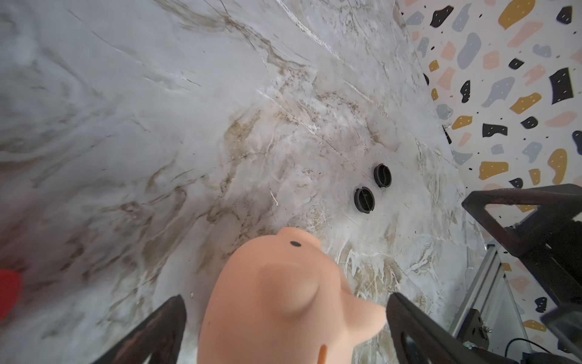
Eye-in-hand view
Is the surface at column 508, row 314 or the surface at column 521, row 256 the nearer one?
Answer: surface at column 521, row 256
Is the surface at column 85, row 199 or the surface at column 427, row 282 the nearer one?
Answer: surface at column 85, row 199
Is the surface at column 379, row 90 or the surface at column 186, row 259 the nearer one?
Answer: surface at column 186, row 259
